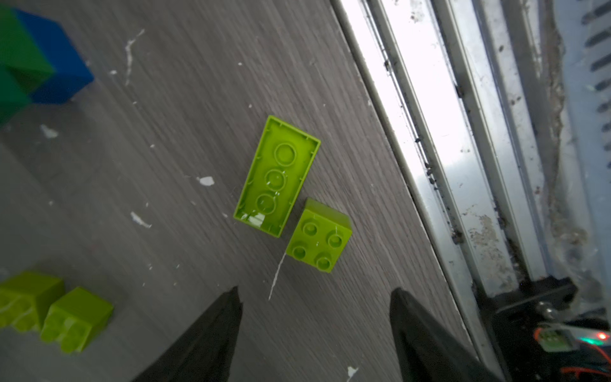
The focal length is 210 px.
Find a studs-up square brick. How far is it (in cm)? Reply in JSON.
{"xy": [319, 235], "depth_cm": 12.8}
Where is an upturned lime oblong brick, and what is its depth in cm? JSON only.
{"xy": [277, 176], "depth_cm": 13.1}
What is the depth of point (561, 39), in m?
0.110
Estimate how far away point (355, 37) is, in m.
0.118
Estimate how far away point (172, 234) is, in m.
0.156
